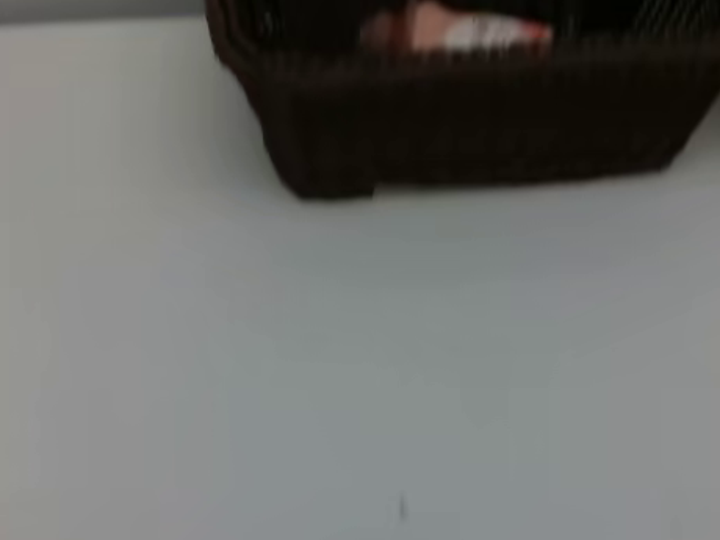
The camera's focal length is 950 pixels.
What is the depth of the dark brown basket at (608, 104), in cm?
48.8
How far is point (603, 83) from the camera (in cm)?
48.0
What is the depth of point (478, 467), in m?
0.44
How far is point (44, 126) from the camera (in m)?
0.57
